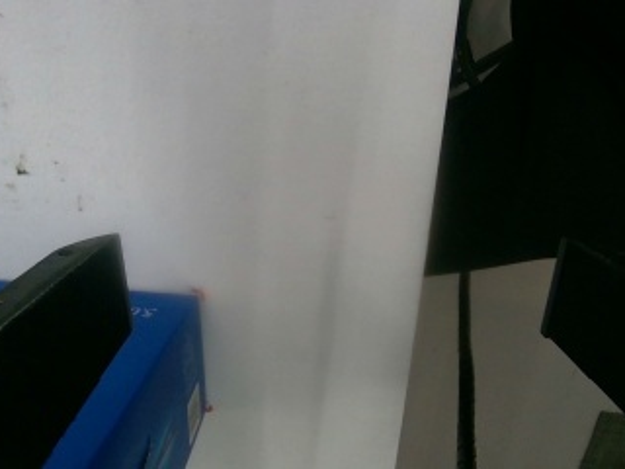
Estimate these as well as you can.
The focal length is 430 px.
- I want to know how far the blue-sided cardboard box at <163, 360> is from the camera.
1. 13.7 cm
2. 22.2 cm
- 2
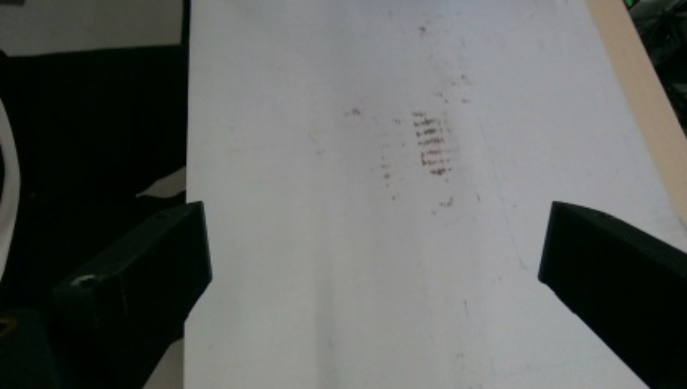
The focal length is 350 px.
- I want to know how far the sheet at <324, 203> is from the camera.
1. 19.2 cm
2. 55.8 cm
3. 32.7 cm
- 3
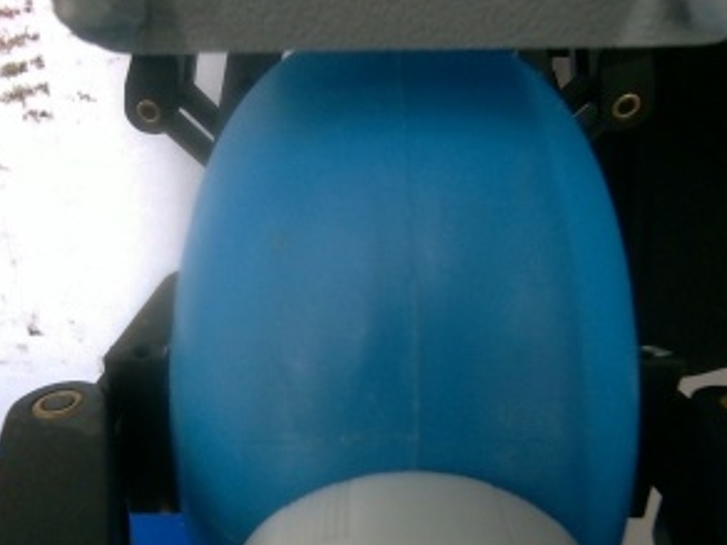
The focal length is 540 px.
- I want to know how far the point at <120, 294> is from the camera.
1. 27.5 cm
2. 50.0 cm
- 1
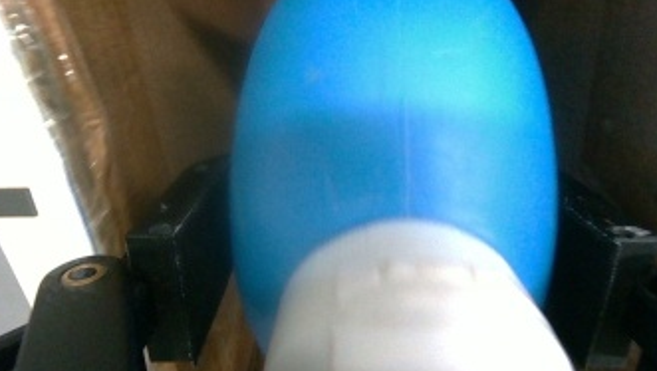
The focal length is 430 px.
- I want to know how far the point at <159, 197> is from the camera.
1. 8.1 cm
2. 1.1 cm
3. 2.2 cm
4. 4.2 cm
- 1
